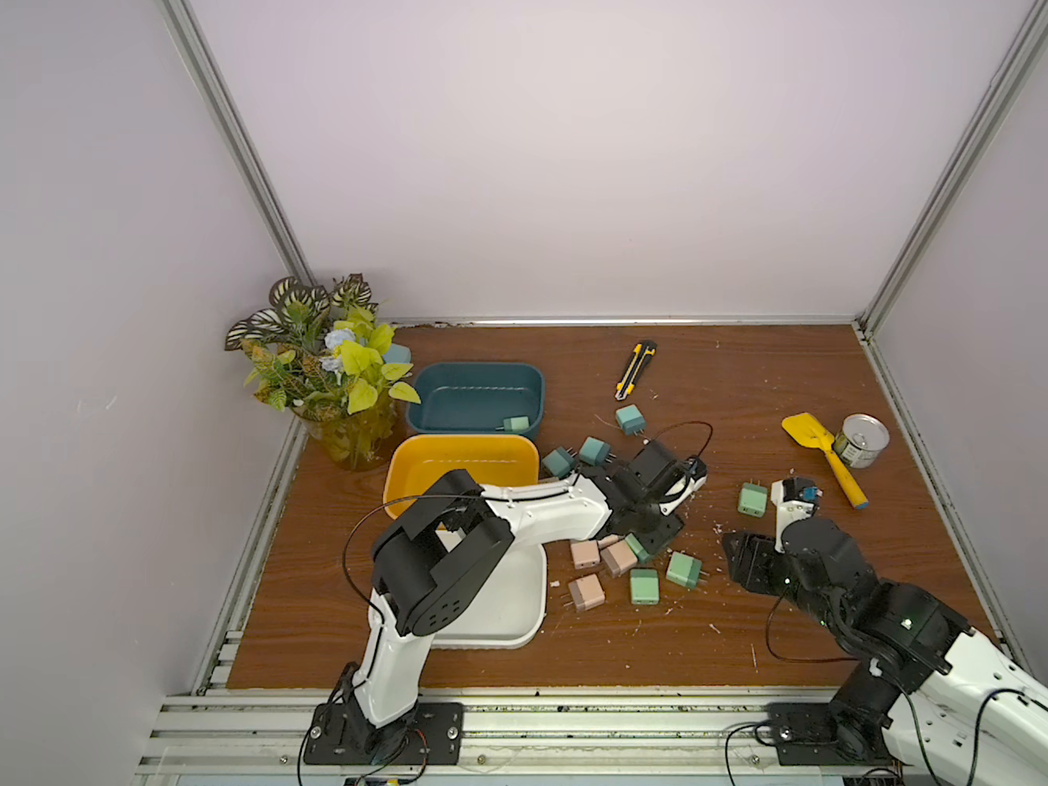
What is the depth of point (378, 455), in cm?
101.8
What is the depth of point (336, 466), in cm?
101.4
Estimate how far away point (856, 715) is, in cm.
64.2
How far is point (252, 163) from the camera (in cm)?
95.2
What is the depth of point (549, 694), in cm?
79.4
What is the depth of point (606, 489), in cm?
68.7
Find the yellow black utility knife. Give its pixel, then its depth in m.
(643, 350), 1.159 m
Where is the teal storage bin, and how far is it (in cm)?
(446, 397), 110.0 cm
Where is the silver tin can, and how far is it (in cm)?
(862, 436), 97.5 cm
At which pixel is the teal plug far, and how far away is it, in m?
(630, 419), 1.044 m
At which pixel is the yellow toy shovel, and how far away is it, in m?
(800, 428), 1.048 m
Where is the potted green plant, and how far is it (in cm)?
(321, 357), 87.0 cm
